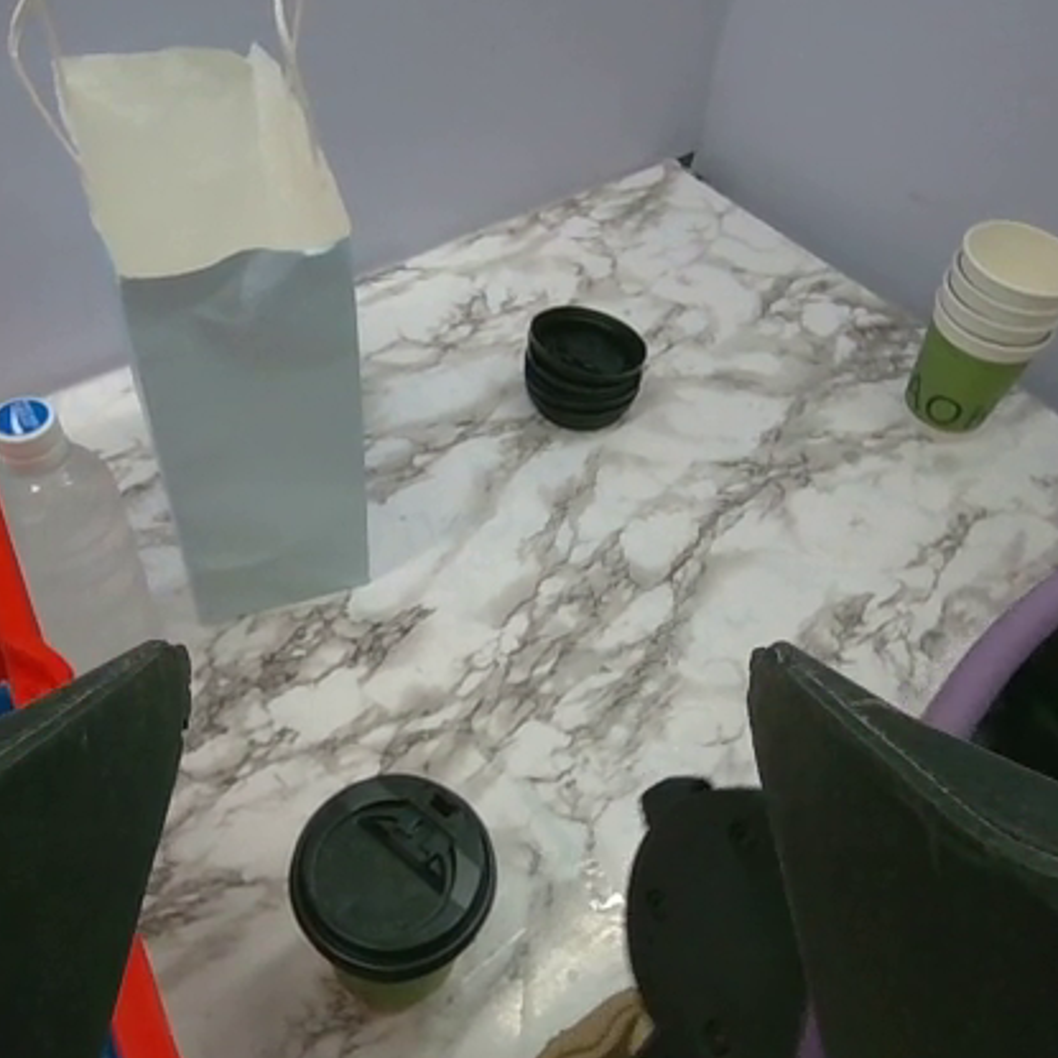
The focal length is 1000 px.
width of the black lid at (393, 855) in scene:
3.4 inches
the black lid at (393, 855) z-depth:
17.1 inches
range the olive-green cup at (962, 378) to the black lid at (393, 855):
22.7 inches
